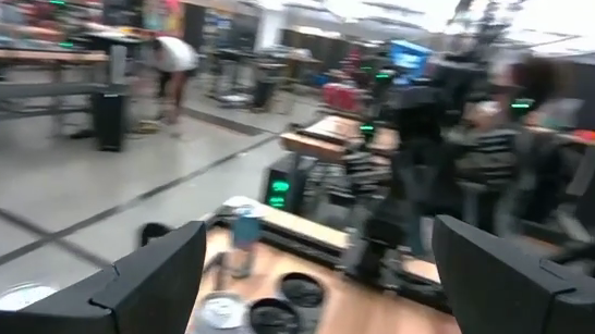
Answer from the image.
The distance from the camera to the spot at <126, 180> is 299.3 cm.
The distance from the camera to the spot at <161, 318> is 7.6 cm.
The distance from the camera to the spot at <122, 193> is 276.6 cm.
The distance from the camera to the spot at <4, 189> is 244.1 cm.
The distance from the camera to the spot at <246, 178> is 351.8 cm.
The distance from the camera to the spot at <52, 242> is 201.3 cm.
